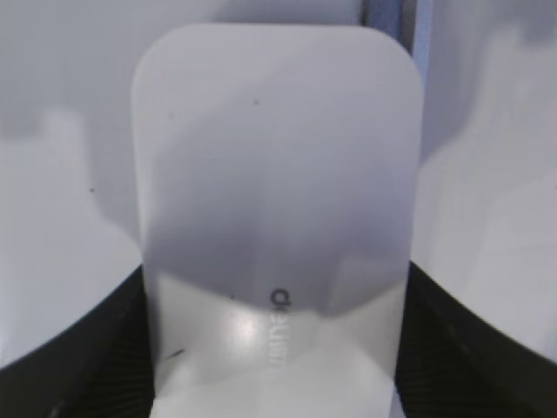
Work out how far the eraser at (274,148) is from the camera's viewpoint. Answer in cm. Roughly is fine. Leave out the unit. 9
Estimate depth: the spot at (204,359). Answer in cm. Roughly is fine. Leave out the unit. 10
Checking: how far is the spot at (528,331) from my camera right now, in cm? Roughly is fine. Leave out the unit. 17
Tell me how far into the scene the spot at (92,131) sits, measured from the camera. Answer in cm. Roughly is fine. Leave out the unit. 11
